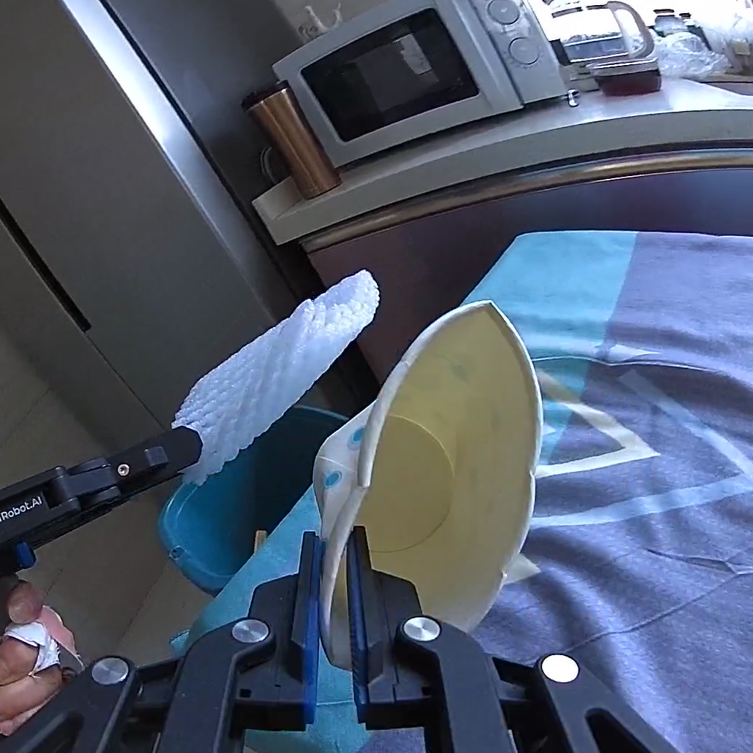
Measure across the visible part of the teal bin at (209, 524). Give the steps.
Real size ≈ 19.9 cm
Edge pixels: (177, 565), (313, 408)
Size in pixels = √((313 - 177)² + (565 - 408)²) = 208 px
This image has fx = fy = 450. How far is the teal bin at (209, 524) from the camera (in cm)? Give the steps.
Depth = focal length × real size / size in pixels = 450 × 19.9 / 208 = 43.1 cm
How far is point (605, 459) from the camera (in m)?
0.186
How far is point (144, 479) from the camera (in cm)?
18.6
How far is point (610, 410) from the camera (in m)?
0.203
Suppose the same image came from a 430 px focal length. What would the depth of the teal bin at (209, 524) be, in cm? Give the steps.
Depth = focal length × real size / size in pixels = 430 × 19.9 / 208 = 41.1 cm
